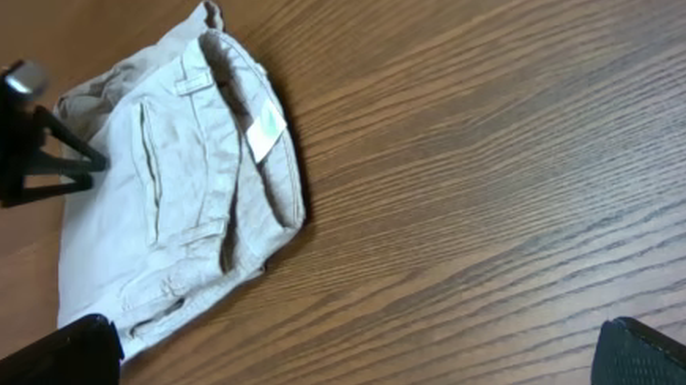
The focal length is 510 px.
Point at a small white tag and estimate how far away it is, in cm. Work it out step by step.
Pixel: (268, 127)
Edges: (252, 150), (278, 110)
Apparent span = √((278 − 252)² + (150 − 110)²) = 48 px
True span ≈ 4.2 cm
Distance = focal length × true span / apparent span = 510 × 4.2 / 48 = 44.6 cm
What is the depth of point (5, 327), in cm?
65.8
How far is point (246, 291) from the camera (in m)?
0.436
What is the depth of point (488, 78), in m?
0.356
